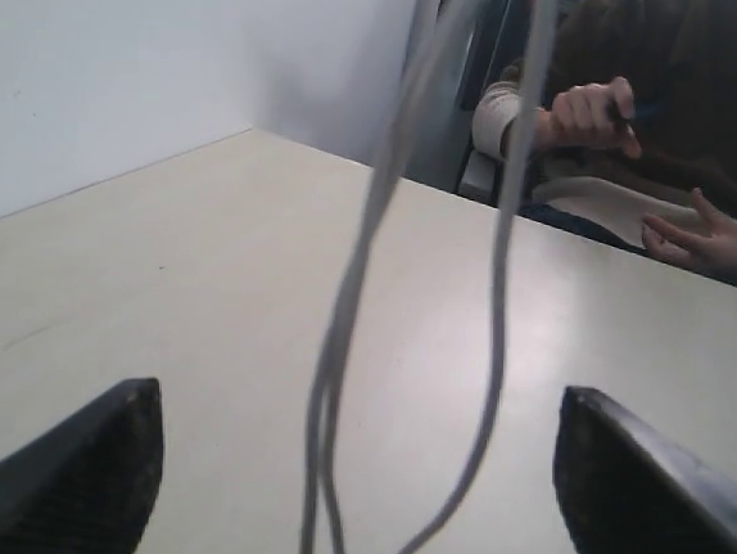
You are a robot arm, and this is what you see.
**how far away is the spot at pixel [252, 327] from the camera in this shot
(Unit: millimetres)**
462 mm

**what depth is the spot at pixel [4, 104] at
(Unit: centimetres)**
49.4 cm

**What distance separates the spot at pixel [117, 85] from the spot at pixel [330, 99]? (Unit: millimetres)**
463 mm

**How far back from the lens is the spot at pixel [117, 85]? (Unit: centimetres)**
59.2 cm

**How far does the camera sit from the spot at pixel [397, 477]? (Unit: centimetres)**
36.5 cm

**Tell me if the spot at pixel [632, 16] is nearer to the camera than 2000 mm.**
Yes

